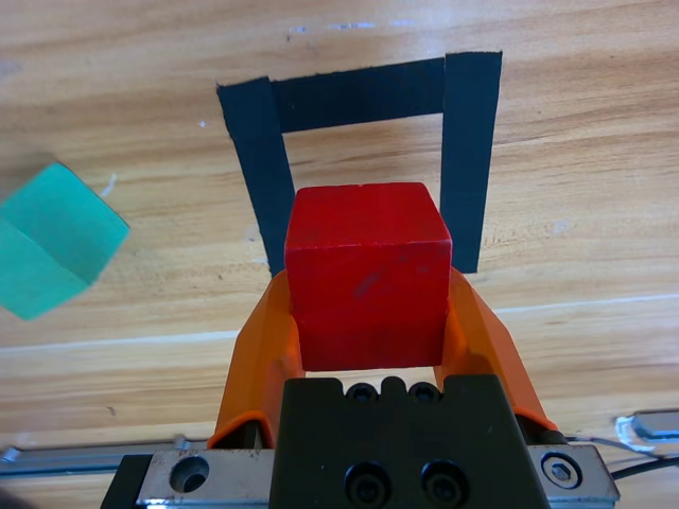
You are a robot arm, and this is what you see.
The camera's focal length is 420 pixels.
From the teal-green cube seen at (53, 239) to the black tape rectangle seen at (469, 159) it is 163 millimetres.
The black tape rectangle has a depth from the camera of 169 millimetres.
The estimated width of the red cube seen at (366, 276) is 40 millimetres.
From where the picture was taken, the teal-green cube seen at (53, 239) is about 153 millimetres away.
From the lens, the red cube seen at (366, 276) is about 104 millimetres away.
